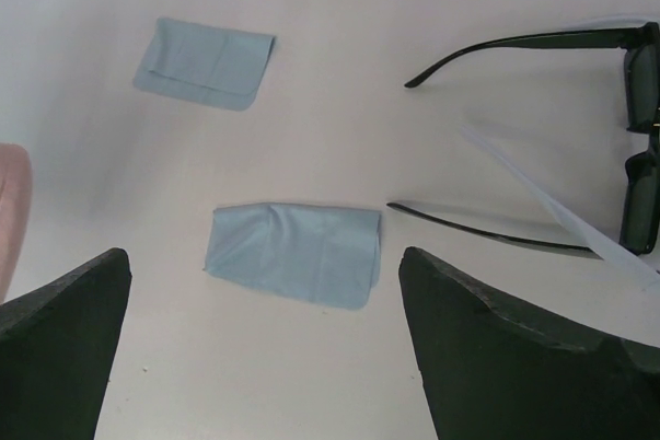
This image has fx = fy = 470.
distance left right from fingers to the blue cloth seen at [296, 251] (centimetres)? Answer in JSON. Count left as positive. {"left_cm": -2.2}
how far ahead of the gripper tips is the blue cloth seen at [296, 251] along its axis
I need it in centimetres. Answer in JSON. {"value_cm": 11.6}
